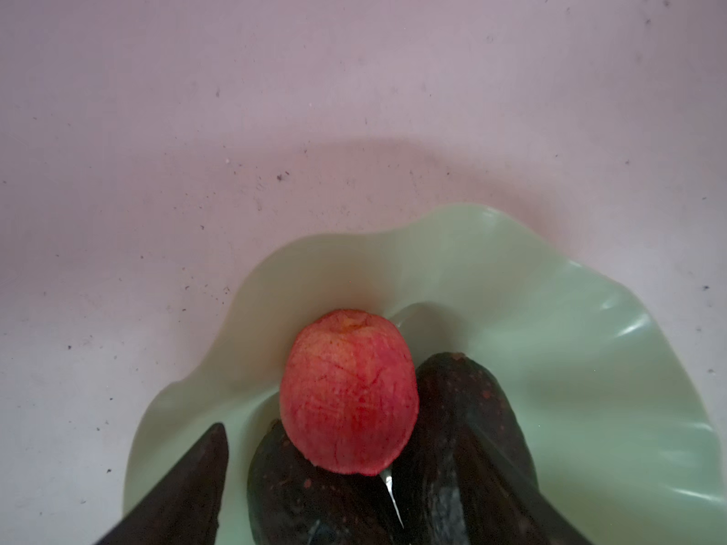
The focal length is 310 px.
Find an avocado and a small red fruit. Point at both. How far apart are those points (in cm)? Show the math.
Avocado: pixel (313, 507), depth ≈ 11.8 cm
Small red fruit: pixel (350, 394), depth ≈ 10.3 cm
Gap in the image plane ≈ 4.8 cm
Depth gap = 11.8 - 10.3 = 1.5 cm
Total distance = √(gap in the image plane² + depth gap²) = √(4.8² + 1.5²) = 5.0 cm
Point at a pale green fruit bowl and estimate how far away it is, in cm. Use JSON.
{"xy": [478, 292], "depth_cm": 13.6}
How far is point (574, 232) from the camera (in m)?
0.180
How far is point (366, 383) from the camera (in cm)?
10.4
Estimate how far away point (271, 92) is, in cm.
17.3
